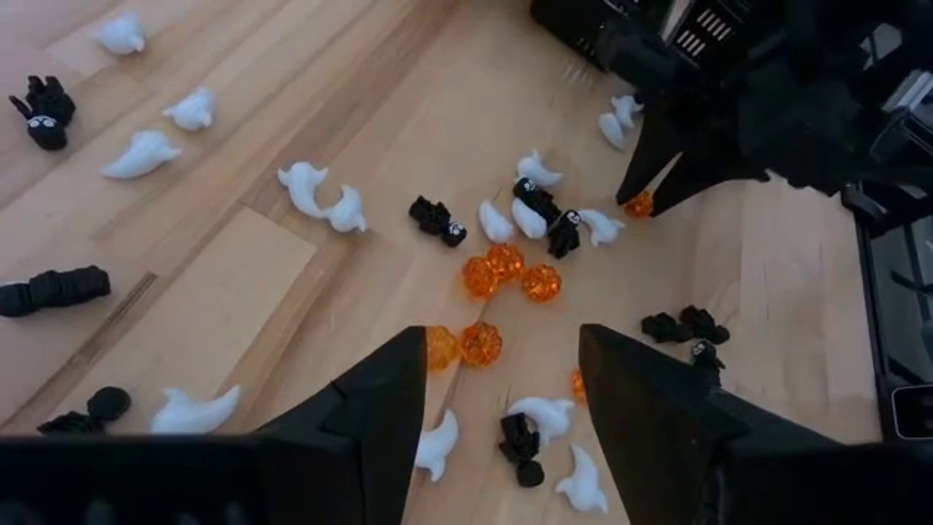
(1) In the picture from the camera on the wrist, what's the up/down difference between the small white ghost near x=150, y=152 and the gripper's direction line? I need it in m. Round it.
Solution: up: 0.03
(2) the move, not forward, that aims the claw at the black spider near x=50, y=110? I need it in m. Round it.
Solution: left: 0.20; up: 0.05
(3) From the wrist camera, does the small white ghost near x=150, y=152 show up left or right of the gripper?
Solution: left
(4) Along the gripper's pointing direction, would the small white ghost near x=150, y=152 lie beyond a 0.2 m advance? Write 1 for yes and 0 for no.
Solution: 0
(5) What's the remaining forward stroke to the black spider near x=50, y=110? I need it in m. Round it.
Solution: 0.12
